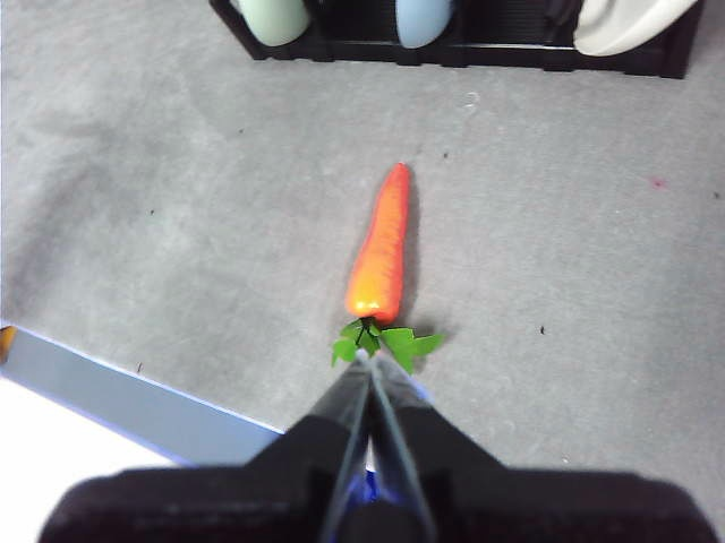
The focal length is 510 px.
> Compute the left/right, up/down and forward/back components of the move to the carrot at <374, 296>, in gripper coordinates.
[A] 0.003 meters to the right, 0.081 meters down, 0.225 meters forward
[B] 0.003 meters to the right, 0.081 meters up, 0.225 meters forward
[A]
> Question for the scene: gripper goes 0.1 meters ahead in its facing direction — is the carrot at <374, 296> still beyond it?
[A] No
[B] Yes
[B]
